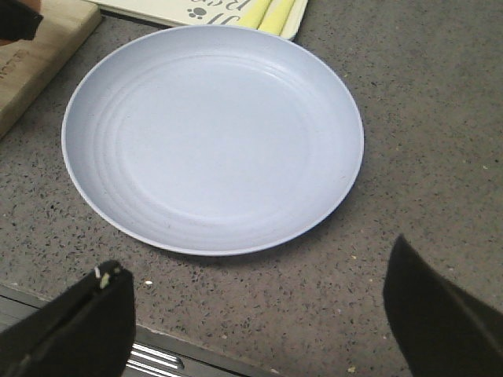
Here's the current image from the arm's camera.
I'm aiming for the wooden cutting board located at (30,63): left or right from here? left
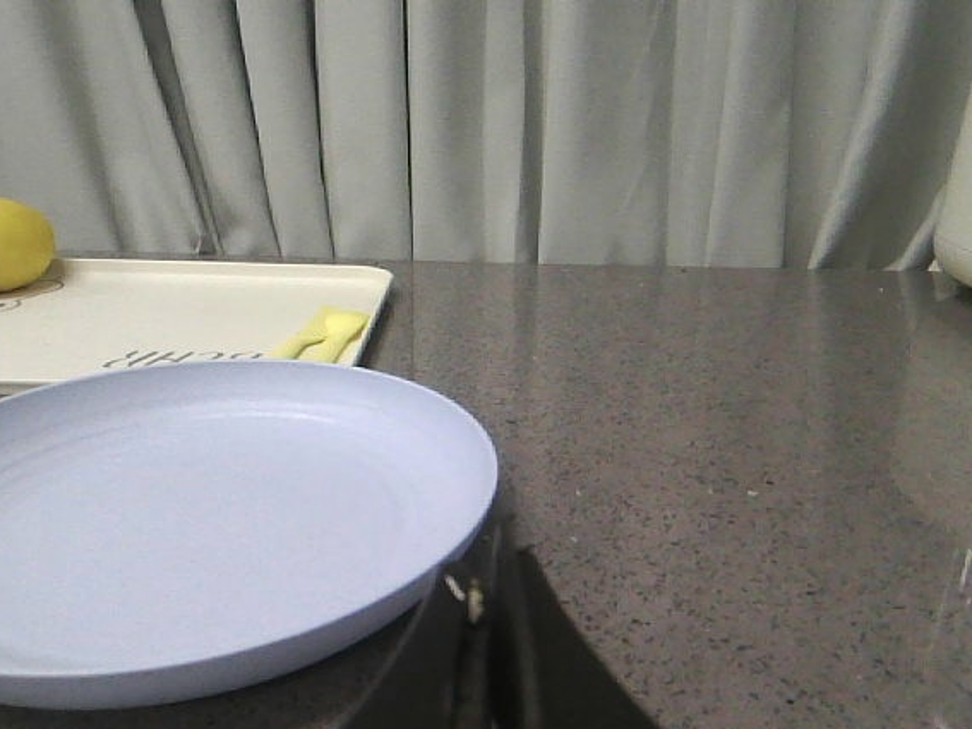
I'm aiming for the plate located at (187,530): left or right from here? left
